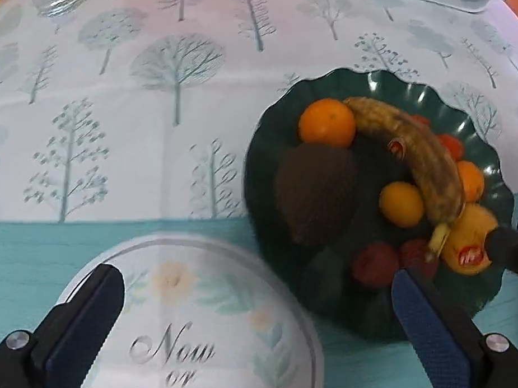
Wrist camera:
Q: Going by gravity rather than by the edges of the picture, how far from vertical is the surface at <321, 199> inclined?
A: 69 degrees.
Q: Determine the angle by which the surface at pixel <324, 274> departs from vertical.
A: 72 degrees.
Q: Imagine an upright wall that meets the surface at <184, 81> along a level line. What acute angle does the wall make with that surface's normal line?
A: 0 degrees.
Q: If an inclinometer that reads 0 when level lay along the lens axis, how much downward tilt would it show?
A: 65 degrees.
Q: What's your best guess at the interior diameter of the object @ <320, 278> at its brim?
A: 22.1 centimeters.
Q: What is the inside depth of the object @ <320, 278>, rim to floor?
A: 1.9 centimeters.
